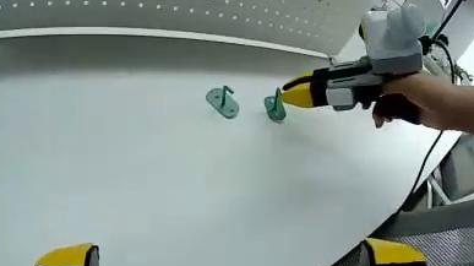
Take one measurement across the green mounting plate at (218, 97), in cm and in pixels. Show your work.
Physical span ~ 4.3 cm
Edge pixels: (213, 89), (237, 113)
Span in pixels = sqrt((237 - 213)**2 + (113 - 89)**2) = 34 px
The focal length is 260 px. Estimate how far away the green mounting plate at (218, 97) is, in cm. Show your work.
Distance = focal length * physical span / span in pixels = 260 * 4.3 / 34 = 32.9 cm
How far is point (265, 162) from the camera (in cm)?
29.3
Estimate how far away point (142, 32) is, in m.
0.35
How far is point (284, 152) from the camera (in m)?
0.32
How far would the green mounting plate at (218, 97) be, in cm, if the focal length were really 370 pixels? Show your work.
Distance = focal length * physical span / span in pixels = 370 * 4.3 / 34 = 46.8 cm
